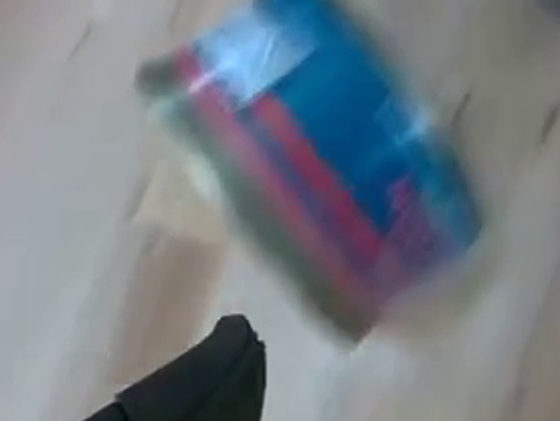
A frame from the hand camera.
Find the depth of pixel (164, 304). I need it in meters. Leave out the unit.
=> 0.218
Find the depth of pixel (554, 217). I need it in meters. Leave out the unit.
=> 0.182
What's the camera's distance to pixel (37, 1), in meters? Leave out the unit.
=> 0.261
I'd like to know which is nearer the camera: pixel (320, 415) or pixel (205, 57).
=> pixel (205, 57)
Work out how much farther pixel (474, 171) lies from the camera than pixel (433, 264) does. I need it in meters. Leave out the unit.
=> 0.048
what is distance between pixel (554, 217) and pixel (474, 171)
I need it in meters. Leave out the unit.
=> 0.027
